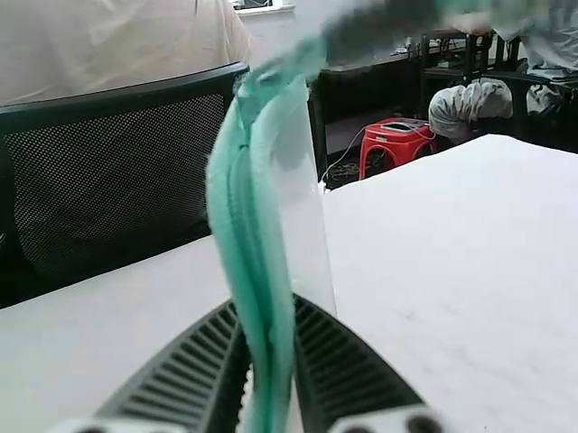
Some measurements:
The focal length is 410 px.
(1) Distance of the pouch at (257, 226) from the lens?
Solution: 10.4 centimetres
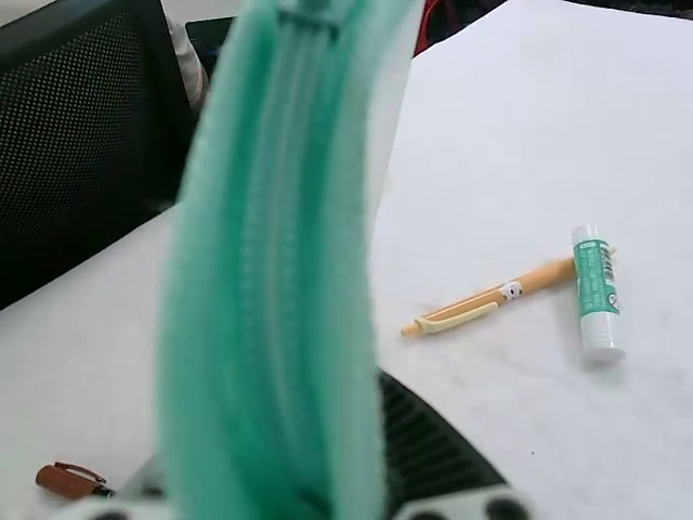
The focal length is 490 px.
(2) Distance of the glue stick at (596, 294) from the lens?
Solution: 27.0 centimetres
